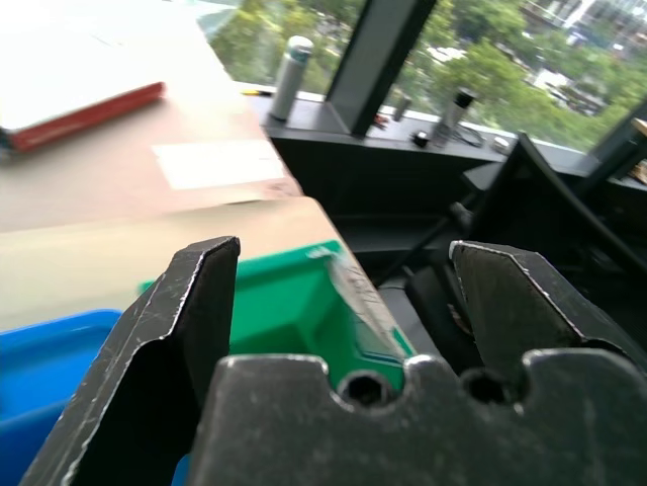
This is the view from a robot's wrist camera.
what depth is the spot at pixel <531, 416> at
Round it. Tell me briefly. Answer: Roughly 0.05 m.
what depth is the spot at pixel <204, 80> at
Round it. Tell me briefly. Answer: Roughly 0.49 m.
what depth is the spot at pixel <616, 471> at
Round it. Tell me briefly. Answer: Roughly 0.04 m.
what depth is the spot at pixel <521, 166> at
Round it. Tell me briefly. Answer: Roughly 0.79 m.
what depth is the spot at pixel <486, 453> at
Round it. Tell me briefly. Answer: Roughly 0.04 m.
